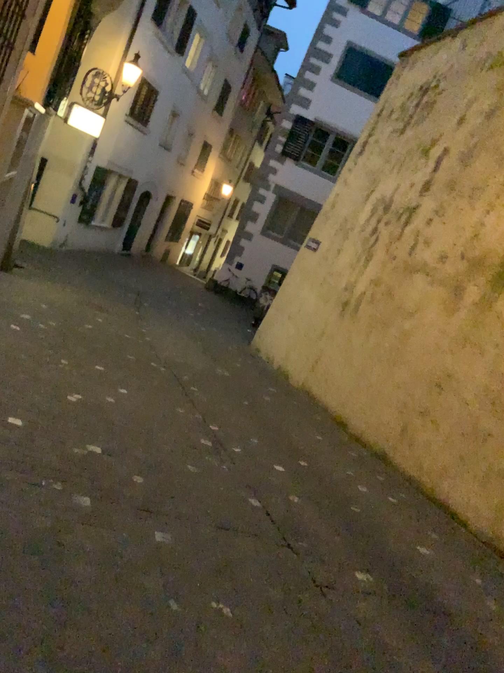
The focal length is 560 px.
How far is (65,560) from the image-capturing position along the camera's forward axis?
2.26 metres

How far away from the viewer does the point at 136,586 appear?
2.31 m

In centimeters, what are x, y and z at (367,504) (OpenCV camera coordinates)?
(100, 151, 484)

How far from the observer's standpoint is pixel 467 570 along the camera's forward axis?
4.17m

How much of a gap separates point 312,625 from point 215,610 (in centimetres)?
53

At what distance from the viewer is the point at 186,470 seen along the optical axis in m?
3.96

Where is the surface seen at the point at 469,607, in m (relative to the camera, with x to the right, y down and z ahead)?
(1.37, 1.73, 3.49)

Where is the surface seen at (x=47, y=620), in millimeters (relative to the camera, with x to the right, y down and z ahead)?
(-690, 984, 1893)

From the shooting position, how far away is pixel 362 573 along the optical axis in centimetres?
342

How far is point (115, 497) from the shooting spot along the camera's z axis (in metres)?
3.04

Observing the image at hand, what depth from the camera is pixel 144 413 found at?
4895 millimetres

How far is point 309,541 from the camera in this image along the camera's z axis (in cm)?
361

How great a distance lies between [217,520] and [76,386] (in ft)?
6.36

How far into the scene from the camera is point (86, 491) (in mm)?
2941
